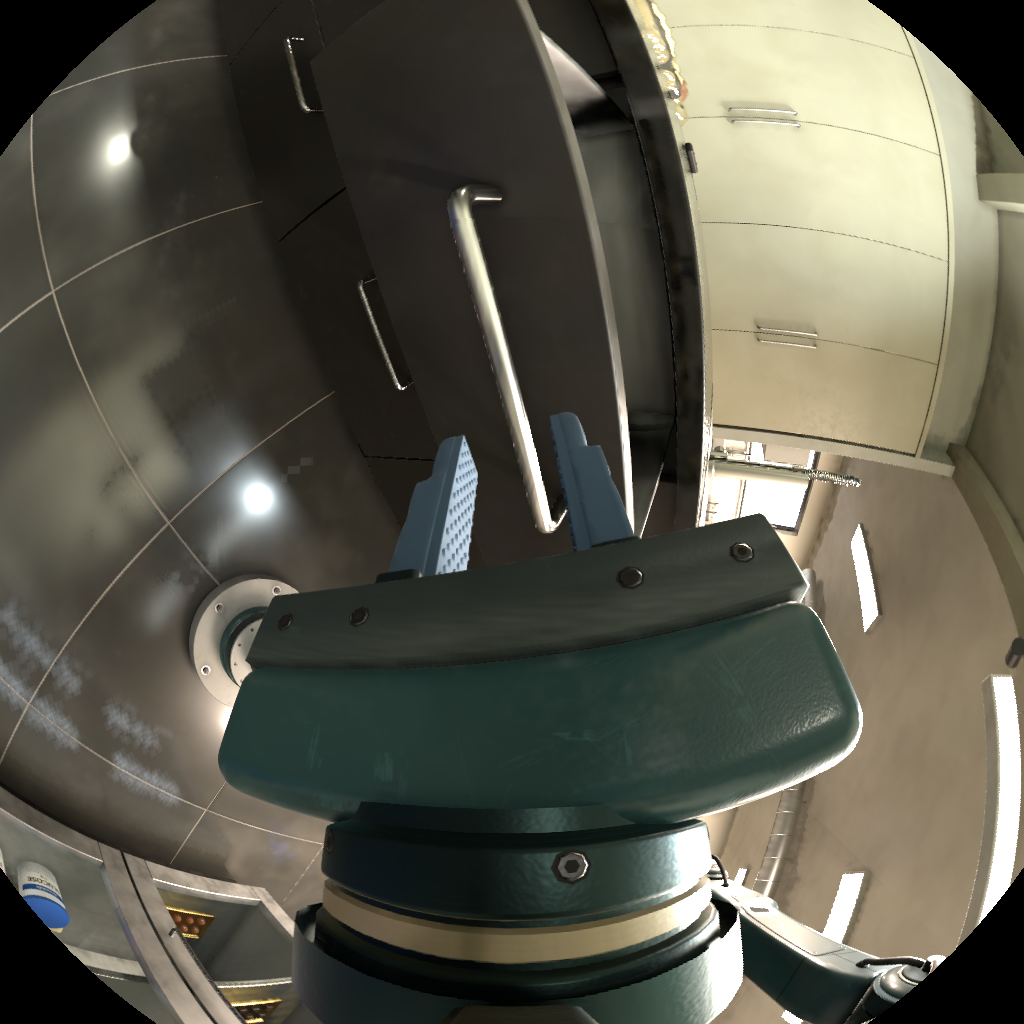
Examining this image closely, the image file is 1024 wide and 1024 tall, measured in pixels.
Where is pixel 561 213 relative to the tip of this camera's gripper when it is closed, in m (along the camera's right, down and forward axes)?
(0.026, -0.129, 0.001)

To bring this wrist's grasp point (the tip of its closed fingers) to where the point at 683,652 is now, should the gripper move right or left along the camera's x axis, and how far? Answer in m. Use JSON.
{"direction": "right", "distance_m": 0.024}

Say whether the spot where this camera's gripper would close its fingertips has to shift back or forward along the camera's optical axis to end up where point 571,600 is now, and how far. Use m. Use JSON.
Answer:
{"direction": "back", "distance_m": 0.091}

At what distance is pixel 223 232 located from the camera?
1.722 feet

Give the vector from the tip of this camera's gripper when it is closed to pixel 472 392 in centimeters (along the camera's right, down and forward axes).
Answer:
(-2.9, -6.0, 11.2)

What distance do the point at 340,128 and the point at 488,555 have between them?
414mm

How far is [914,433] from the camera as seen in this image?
122.5cm

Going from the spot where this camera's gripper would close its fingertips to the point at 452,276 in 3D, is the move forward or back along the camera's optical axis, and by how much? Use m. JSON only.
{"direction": "forward", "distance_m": 0.054}

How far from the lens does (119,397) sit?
0.438 metres

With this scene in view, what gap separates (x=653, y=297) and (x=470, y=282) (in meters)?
0.524

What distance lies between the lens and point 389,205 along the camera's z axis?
18.1cm

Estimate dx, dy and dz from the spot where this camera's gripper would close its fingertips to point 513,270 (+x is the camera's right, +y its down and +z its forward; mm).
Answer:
(1, -113, 36)

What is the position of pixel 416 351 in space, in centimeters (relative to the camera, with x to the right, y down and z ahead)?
(-7.2, -12.1, 25.9)

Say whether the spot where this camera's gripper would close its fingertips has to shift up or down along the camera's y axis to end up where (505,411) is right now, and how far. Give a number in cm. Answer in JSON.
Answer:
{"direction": "up", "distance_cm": 2.9}

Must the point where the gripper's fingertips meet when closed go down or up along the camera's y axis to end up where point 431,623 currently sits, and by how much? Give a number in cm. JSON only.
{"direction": "down", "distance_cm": 4.6}

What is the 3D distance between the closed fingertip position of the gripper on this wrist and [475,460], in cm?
16.2

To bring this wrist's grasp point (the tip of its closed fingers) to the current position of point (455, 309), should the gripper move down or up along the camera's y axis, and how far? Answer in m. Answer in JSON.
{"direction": "up", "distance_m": 0.106}

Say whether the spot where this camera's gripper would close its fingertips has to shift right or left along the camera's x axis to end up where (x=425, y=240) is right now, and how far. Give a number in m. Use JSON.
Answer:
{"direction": "left", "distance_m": 0.055}

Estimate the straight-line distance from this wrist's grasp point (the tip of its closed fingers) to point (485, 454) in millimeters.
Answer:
151
